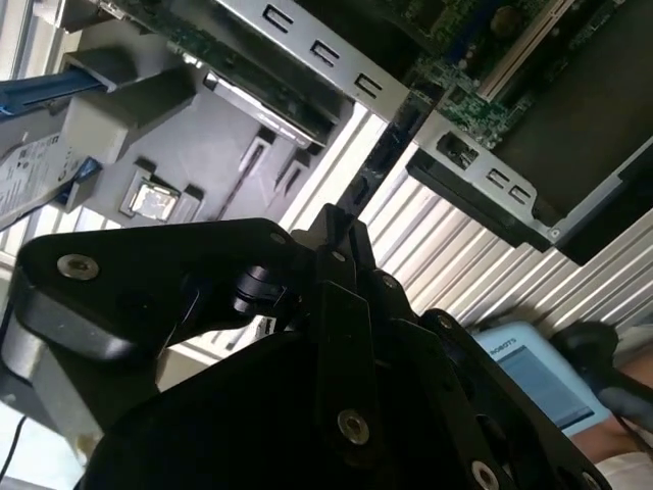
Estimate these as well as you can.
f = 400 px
What's the depth to the spot at pixel (187,346) (cm)?
47.9 centimetres
What depth does the camera see the spot at pixel (580,284) at (cm)?
43.0 centimetres
Between the spot at pixel (233,300) and the spot at pixel (580,284), how far is it (cm)?
44.3 centimetres
